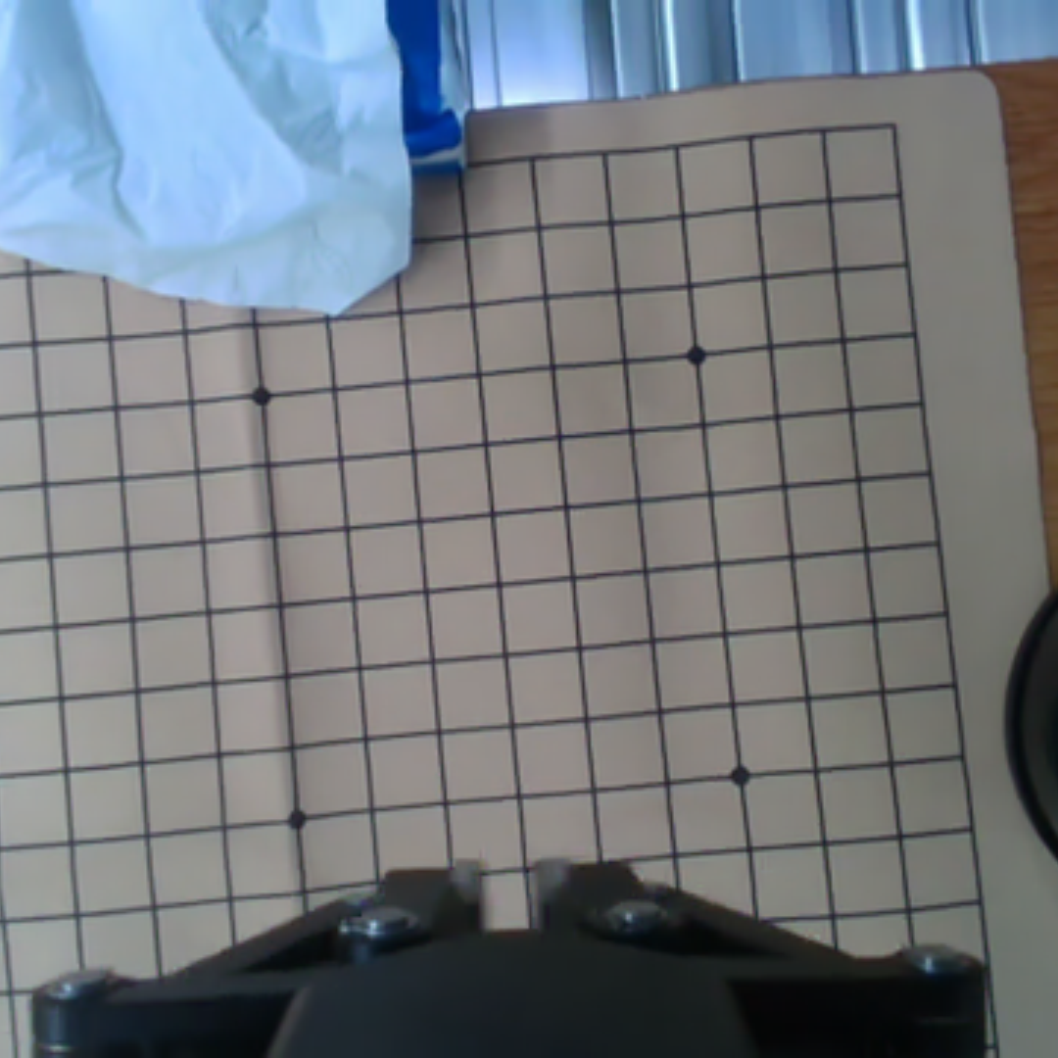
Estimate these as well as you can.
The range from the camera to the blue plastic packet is 39.6 centimetres.
